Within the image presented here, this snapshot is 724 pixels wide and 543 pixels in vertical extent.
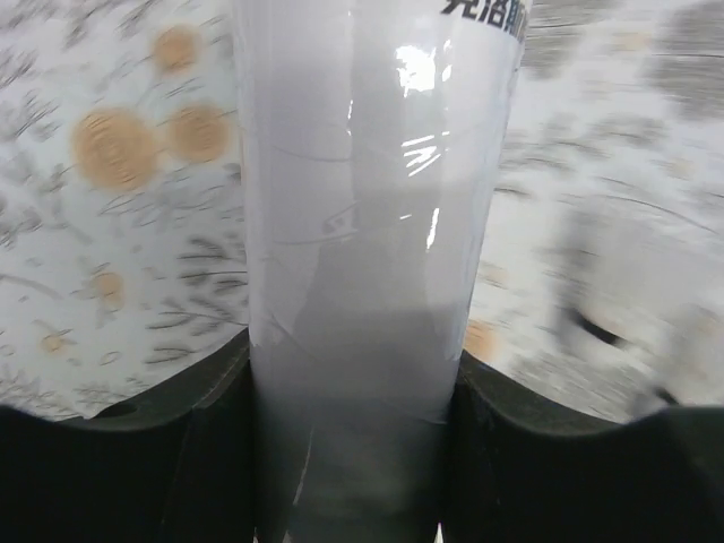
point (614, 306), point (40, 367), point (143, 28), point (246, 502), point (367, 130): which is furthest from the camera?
point (614, 306)

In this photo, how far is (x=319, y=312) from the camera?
81 millimetres

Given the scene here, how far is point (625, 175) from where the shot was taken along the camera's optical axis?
234 mm

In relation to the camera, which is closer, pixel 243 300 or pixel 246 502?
pixel 246 502

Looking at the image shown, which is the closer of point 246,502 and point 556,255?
point 246,502

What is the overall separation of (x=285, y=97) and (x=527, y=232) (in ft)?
0.638

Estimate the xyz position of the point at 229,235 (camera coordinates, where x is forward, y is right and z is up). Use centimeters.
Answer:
(22.2, -6.2, 2.0)

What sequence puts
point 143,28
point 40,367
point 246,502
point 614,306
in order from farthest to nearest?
point 614,306 > point 40,367 > point 143,28 > point 246,502

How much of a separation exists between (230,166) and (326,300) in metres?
0.158

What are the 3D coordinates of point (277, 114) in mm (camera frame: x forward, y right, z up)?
(72, -12, 26)

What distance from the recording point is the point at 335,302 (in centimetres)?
8.0

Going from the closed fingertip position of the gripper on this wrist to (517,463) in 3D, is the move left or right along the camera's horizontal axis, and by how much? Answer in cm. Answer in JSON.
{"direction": "right", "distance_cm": 2.3}

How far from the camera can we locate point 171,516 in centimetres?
6.2

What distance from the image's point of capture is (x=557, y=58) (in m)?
0.220

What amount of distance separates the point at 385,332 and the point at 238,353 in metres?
0.044

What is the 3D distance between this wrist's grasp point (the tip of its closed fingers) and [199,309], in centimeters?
11.0

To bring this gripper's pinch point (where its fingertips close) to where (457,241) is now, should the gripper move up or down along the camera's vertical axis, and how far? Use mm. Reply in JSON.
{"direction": "up", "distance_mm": 24}

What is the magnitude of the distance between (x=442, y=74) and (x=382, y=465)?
7.3cm

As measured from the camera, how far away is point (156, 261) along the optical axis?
221 mm

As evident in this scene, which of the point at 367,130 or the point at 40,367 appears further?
the point at 40,367

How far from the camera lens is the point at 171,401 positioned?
8.0 cm

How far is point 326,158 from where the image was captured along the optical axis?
0.234 ft

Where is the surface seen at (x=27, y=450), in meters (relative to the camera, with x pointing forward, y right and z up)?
(0.036, -0.027, -0.014)

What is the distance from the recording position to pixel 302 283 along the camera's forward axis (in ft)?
0.262

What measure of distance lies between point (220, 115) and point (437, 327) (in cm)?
17.3

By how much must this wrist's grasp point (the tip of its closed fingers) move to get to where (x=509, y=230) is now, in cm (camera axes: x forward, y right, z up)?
(8.4, 8.4, 4.2)

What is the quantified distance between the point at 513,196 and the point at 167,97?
0.178 metres
